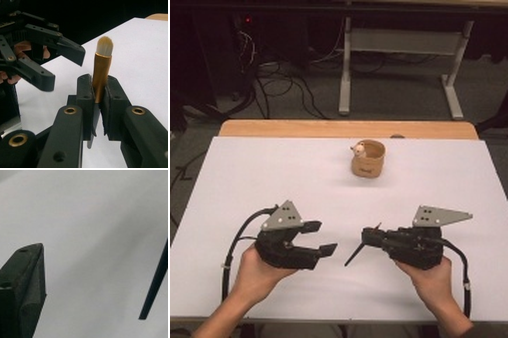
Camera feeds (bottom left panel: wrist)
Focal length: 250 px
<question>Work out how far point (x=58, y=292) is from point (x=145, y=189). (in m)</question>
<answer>I get 0.199 metres.</answer>
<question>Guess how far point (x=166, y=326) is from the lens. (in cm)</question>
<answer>About 22.1 centimetres from the camera.</answer>
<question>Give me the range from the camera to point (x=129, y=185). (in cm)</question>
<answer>About 34.2 centimetres from the camera.</answer>
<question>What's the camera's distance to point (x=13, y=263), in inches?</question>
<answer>It's 3.4 inches away.</answer>
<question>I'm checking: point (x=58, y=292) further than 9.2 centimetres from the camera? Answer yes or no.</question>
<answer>Yes.</answer>
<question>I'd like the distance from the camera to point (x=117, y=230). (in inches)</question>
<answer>Somewhere near 11.3 inches.</answer>
